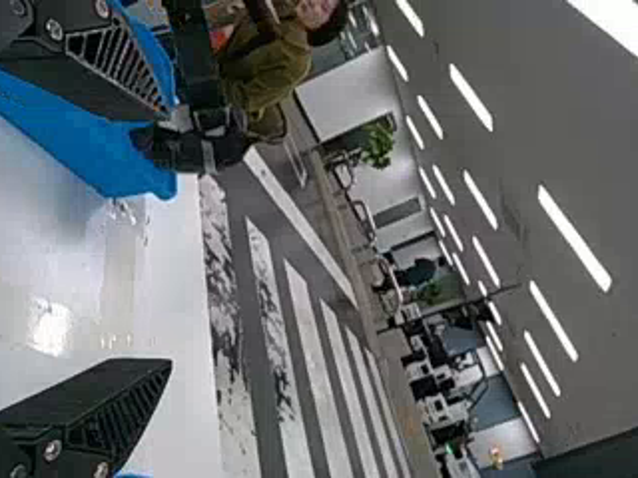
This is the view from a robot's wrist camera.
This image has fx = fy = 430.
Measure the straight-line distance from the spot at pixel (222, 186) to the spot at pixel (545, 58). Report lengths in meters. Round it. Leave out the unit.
2.9
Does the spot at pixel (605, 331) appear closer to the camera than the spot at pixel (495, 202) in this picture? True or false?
true
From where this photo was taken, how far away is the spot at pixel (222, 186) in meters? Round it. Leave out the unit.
3.3
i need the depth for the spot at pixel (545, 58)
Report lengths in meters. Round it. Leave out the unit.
3.6
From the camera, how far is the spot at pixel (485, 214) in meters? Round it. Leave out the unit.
7.3
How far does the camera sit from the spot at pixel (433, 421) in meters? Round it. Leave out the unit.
8.7
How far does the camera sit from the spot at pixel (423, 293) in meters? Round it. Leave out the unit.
9.6
